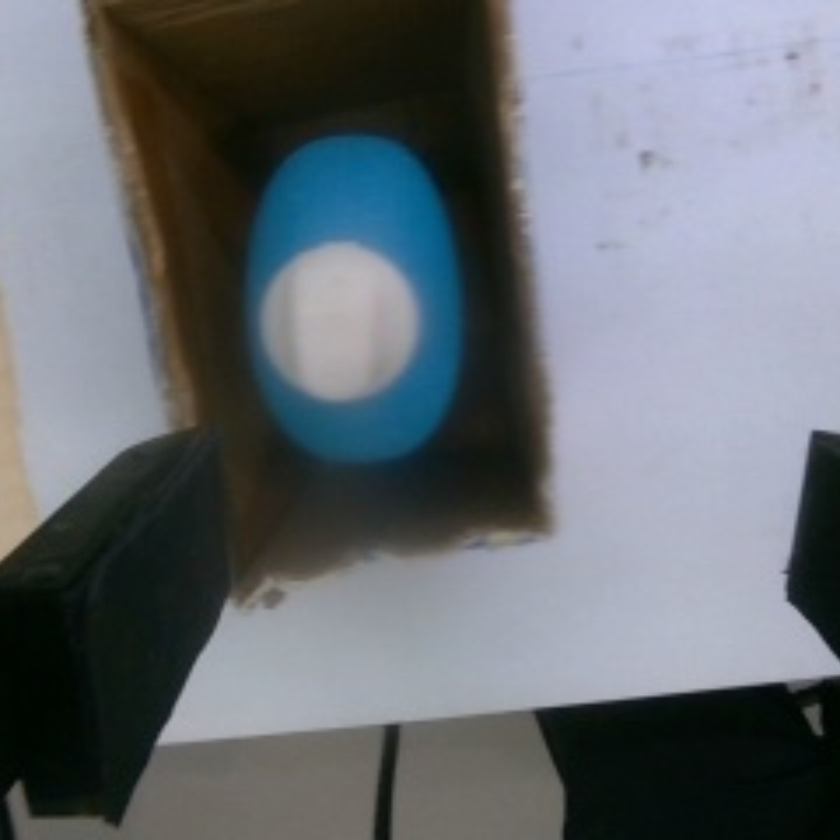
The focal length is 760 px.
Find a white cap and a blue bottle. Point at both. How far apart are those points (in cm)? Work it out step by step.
White cap: pixel (341, 320), depth ≈ 15.3 cm
Blue bottle: pixel (358, 397), depth ≈ 15.8 cm
Difference in the image plane ≈ 1.6 cm
Depth difference = 15.8 - 15.3 = 0.5 cm
Total distance = √(difference in the image plane² + depth difference²) = √(1.6² + 0.5²) = 1.7 cm
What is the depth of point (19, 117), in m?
0.349
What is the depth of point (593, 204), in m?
0.343
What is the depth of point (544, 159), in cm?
34.0
